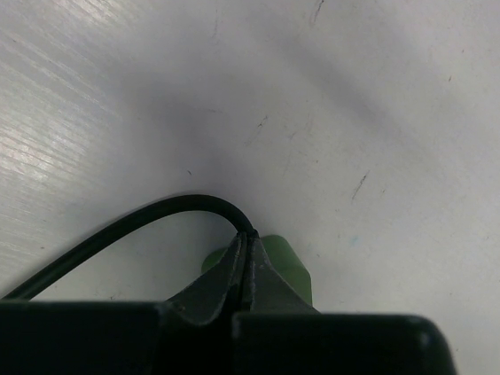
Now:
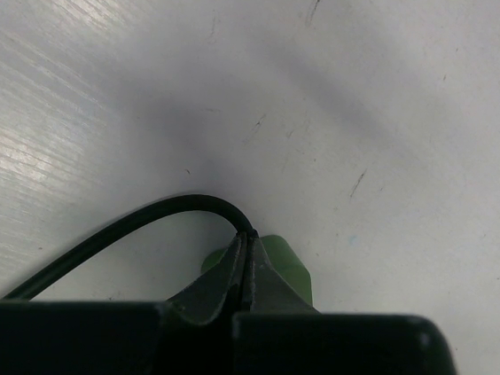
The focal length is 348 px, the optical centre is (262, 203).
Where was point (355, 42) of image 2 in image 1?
[360, 42]
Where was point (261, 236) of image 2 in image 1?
[261, 236]
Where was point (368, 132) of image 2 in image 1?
[371, 134]
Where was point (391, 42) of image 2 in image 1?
[396, 43]
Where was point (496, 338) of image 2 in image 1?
[497, 339]
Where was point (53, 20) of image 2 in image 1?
[55, 21]
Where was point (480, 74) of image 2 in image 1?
[486, 76]
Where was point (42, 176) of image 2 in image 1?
[44, 177]
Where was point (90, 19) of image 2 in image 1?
[92, 20]
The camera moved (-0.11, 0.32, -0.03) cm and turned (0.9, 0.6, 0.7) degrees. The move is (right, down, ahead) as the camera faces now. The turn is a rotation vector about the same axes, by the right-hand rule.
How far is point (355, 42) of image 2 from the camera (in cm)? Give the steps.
In image 1: (360, 42)
Lens distortion: small
With the camera's turn undone = (360, 42) rotated by (-0.9, -0.6, -0.7) degrees = (353, 48)
Disparity in y = 48 − 42 = 6 px, too small to triangulate
Estimated depth ≈ 15.3 cm
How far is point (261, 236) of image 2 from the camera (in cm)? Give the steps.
In image 1: (261, 236)
Lens distortion: small
With the camera's turn undone = (261, 236) rotated by (-0.9, -0.6, -0.7) degrees = (258, 242)
Disparity in y = 242 − 236 = 6 px, too small to triangulate
Estimated depth ≈ 17.3 cm
